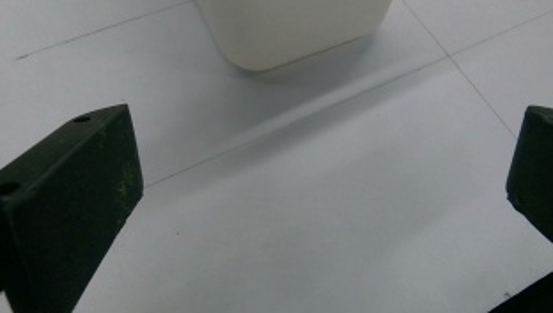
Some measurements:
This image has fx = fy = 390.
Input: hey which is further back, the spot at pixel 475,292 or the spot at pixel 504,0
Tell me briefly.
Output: The spot at pixel 504,0, I'd say.
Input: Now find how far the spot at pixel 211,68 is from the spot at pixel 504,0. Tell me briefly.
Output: Just about 6.7 in.
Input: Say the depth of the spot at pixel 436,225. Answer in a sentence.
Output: I'd say 6.3 in.
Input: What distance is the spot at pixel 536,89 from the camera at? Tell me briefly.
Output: 7.4 in, roughly.
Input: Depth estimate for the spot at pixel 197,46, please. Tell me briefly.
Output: Roughly 7.8 in.
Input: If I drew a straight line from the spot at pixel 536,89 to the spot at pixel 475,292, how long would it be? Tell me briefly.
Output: Estimated: 4.4 in.
